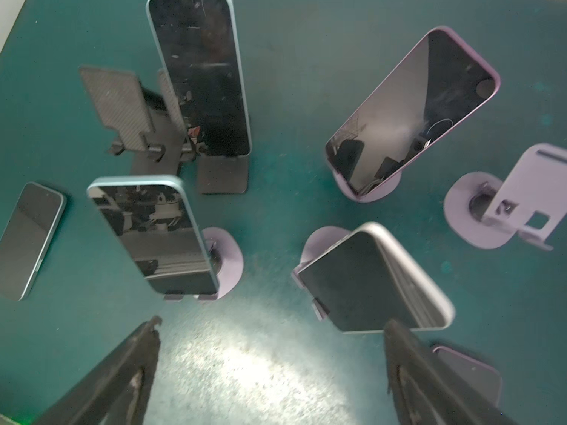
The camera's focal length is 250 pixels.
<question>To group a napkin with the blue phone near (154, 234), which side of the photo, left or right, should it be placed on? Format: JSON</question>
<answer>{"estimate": "left"}</answer>
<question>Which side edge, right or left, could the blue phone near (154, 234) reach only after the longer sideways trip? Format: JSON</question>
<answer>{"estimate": "right"}</answer>
